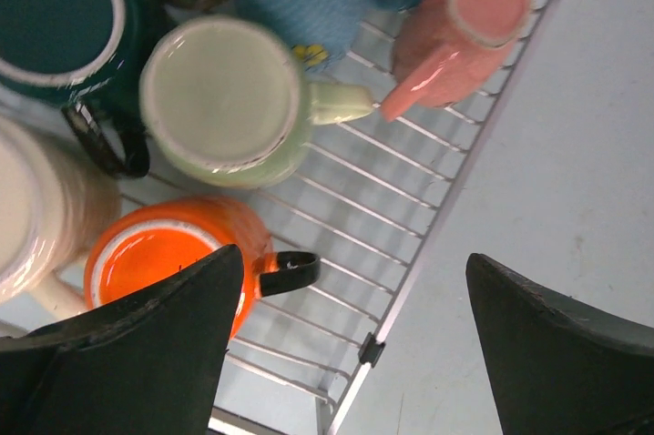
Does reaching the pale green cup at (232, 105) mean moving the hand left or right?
Left.
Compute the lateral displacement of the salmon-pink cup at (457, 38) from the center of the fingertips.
Right: 5.5cm.
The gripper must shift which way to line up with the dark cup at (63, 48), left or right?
Left.
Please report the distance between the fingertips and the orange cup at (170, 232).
Approximately 9.8cm.
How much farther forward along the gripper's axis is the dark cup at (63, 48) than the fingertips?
Approximately 9.2cm.
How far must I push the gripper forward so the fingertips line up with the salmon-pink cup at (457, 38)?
Approximately 11.9cm.
